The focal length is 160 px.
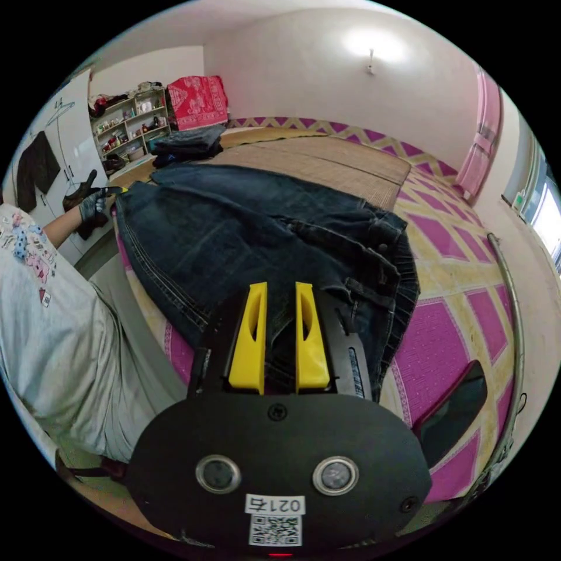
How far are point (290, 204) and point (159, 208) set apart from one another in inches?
15.37

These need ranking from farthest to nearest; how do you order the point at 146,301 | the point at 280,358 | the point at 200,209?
1. the point at 200,209
2. the point at 146,301
3. the point at 280,358

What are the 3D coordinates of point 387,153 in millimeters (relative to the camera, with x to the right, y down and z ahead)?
(1120, -1383, 1201)

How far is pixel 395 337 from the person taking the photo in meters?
0.18

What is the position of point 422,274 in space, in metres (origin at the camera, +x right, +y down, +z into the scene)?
(0.292, -0.020, 0.270)

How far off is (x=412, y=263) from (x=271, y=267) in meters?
0.25

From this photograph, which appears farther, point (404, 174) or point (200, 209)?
point (404, 174)

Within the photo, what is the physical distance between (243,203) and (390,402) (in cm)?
47.1

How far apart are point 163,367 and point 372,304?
0.29m

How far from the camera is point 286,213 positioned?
1.092 ft

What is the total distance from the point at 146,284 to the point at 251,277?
208 millimetres

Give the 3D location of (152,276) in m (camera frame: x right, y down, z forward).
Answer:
(-0.240, -0.014, 0.247)

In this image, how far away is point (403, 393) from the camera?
15.4 cm

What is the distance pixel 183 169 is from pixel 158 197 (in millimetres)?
319

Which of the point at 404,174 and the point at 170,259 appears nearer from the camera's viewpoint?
the point at 170,259

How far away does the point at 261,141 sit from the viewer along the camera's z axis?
977 millimetres

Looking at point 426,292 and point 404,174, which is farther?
point 404,174

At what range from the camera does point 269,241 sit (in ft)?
0.87

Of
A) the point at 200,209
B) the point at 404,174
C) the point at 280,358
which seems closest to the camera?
the point at 280,358

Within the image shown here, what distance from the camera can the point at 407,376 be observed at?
0.17 meters

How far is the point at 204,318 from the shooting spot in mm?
203

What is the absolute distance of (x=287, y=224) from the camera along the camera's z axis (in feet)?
0.98

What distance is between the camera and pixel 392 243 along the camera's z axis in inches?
10.32
